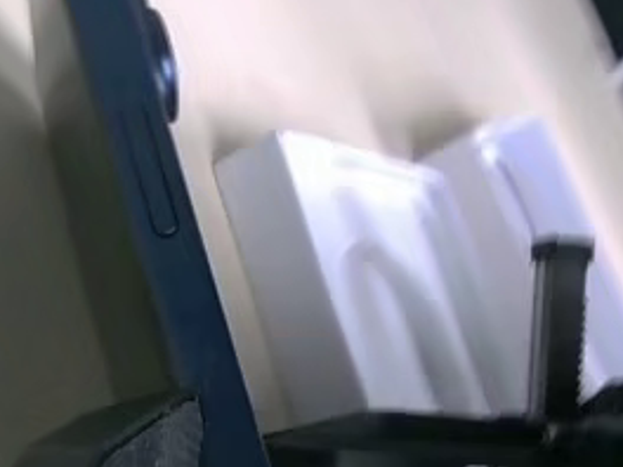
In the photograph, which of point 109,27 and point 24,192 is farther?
point 24,192

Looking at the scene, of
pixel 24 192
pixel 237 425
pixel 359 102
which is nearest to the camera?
pixel 237 425

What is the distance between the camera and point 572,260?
0.219m

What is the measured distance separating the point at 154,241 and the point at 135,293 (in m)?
0.013

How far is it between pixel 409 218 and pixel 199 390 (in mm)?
180

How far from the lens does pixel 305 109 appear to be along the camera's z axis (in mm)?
272

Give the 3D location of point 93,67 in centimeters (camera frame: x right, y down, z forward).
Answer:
(-2.8, -2.1, 12.6)

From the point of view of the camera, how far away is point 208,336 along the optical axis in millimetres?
119

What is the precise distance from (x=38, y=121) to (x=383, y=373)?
0.107 m

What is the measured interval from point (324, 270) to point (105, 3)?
0.354 feet

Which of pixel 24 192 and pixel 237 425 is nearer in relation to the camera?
pixel 237 425

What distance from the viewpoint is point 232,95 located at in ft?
0.802

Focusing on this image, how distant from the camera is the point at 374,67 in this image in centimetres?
32.4

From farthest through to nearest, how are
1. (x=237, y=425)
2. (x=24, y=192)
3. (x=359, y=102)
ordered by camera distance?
(x=359, y=102) > (x=24, y=192) > (x=237, y=425)

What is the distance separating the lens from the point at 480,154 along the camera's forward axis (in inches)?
12.89

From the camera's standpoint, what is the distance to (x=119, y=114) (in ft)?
0.410

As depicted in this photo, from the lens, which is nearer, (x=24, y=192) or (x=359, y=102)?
(x=24, y=192)

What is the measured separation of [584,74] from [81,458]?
0.570 meters

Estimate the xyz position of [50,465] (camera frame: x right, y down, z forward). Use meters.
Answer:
(-0.021, 0.019, 0.076)

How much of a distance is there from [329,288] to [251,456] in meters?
0.105

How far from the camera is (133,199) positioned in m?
0.122

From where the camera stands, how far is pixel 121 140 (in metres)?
0.124

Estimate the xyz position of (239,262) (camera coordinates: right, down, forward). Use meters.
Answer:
(-0.017, 0.007, 0.223)
